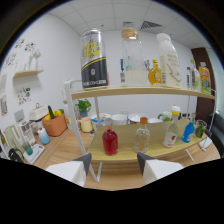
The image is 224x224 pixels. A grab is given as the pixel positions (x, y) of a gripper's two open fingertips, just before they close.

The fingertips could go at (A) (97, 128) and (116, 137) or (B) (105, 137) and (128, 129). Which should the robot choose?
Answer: A

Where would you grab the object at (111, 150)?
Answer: [[97, 136], [120, 128]]

